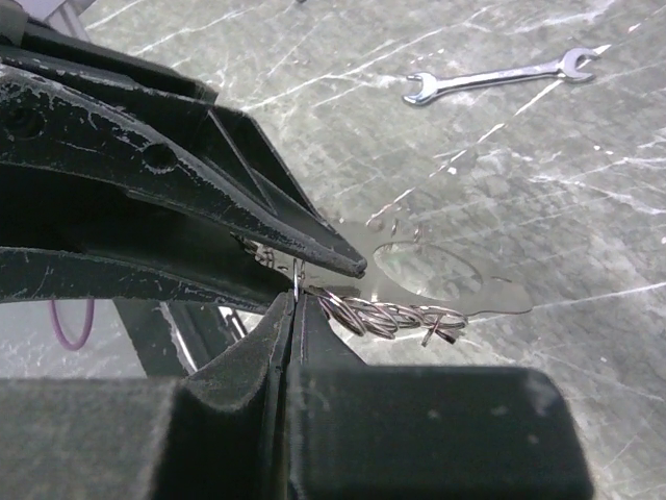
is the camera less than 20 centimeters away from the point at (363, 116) no
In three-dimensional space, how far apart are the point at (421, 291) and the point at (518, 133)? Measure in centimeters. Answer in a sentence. The point at (421, 291) and the point at (518, 133) sit about 16.9 centimeters from each other.
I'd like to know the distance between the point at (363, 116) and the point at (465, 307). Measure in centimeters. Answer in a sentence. A straight line from the point at (363, 116) to the point at (465, 307) would be 21.6 centimeters long.
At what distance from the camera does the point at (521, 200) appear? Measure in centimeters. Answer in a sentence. The distance from the camera to the point at (521, 200) is 40.6 centimeters.
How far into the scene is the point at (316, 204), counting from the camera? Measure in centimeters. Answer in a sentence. The z-distance from the camera to the point at (316, 204) is 46.0 centimeters.
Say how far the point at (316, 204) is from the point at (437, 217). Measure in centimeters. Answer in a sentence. Measured in 3D, the distance from the point at (316, 204) to the point at (437, 217) is 12.0 centimeters.
